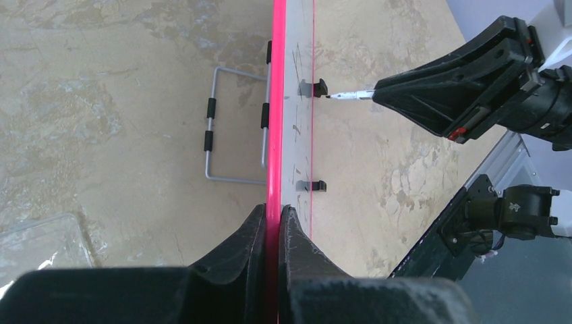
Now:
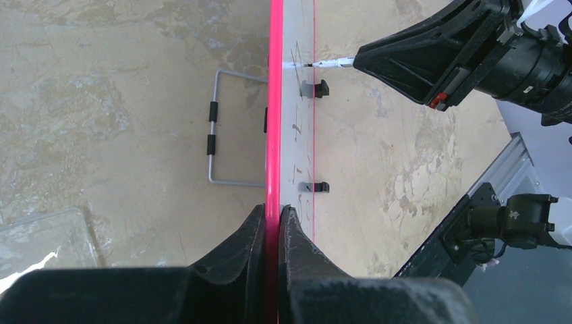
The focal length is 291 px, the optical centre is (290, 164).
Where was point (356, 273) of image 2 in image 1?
[355, 270]
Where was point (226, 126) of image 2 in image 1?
[220, 125]
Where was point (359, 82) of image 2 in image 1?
[353, 77]
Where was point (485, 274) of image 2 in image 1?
[484, 265]
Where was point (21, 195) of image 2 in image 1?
[13, 202]
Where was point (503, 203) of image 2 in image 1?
[500, 194]
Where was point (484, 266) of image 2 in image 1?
[483, 257]
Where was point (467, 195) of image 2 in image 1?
[464, 187]
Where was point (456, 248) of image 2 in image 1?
[454, 240]
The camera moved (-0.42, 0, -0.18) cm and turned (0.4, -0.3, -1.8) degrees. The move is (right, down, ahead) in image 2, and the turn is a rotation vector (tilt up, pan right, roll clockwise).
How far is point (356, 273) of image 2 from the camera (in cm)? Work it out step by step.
Match in image 1: (355, 270)
Lens distortion: small
Without the rotation = (355, 270) rotated by (-0.4, 0.3, 1.8) degrees = (353, 274)
Shift in x = 353 - 356 = -3 px, too small to triangulate
Depth ~ 46.1 cm
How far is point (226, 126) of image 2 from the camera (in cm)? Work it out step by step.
Match in image 1: (220, 125)
Lens distortion: small
Without the rotation = (220, 125) rotated by (-0.4, 0.3, 1.8) degrees = (223, 125)
Shift in x = 223 - 226 = -3 px, too small to triangulate
Depth ~ 39.0 cm
